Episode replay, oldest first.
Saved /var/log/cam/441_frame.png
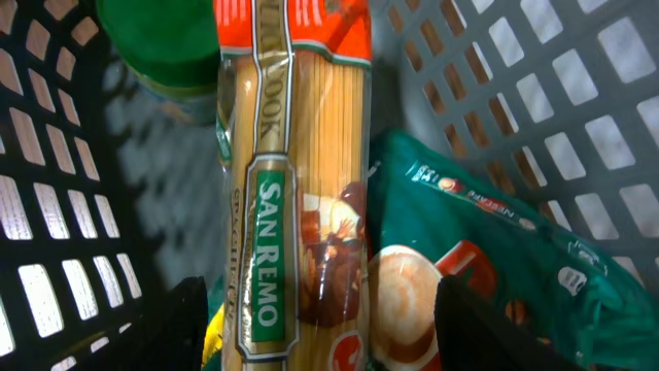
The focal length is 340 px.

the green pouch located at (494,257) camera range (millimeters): 165
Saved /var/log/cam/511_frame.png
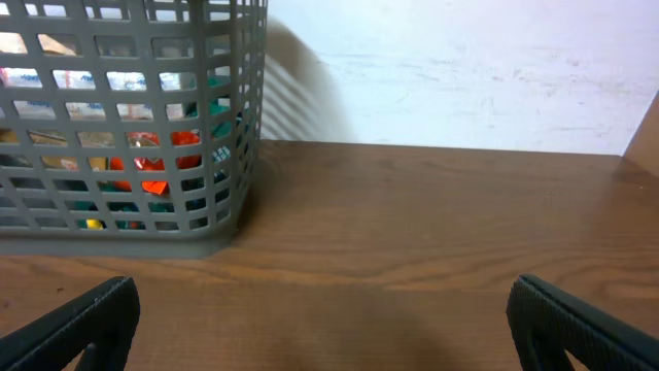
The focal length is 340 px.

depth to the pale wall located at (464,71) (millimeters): 560
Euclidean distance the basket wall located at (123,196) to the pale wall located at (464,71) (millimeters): 531
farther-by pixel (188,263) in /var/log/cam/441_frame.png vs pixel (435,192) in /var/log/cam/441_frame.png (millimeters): 36
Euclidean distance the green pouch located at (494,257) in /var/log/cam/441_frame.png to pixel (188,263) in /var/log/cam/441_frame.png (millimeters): 181
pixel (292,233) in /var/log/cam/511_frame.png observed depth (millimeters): 394
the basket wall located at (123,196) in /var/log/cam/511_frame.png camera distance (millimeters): 286
